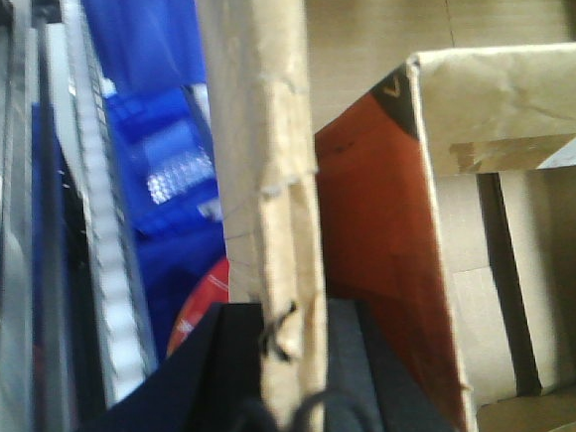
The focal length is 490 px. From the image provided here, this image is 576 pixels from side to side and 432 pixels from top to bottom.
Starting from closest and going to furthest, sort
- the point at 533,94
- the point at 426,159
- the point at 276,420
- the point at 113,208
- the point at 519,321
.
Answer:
the point at 276,420 → the point at 426,159 → the point at 533,94 → the point at 519,321 → the point at 113,208

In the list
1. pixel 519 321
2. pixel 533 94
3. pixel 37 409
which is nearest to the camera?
pixel 533 94

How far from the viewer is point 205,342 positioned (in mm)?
89

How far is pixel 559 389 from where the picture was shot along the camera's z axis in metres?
0.296

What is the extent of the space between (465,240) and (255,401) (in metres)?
0.246

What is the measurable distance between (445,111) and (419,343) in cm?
7.2

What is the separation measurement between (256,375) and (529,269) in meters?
0.264

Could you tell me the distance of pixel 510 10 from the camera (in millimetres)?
323

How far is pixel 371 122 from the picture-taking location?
12.8 cm

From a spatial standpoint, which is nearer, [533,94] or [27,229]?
[533,94]

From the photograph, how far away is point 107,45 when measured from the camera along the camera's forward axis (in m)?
0.689

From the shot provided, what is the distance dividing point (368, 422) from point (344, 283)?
0.322 ft

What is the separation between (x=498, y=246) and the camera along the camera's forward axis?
0.989 feet

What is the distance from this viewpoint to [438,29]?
31.0 cm

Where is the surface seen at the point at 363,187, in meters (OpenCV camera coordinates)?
(0.022, -0.008, 0.140)

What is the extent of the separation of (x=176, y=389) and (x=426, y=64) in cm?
9.2

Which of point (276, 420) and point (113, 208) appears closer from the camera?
point (276, 420)

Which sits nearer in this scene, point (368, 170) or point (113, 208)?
point (368, 170)

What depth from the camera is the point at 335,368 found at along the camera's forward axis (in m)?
0.082

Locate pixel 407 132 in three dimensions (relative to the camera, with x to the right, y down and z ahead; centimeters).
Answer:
(2.8, -2.0, 11.6)

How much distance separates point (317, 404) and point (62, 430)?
1.276 ft

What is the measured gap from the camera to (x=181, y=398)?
73 mm

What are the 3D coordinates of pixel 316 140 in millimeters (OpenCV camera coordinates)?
(10, -27, 174)
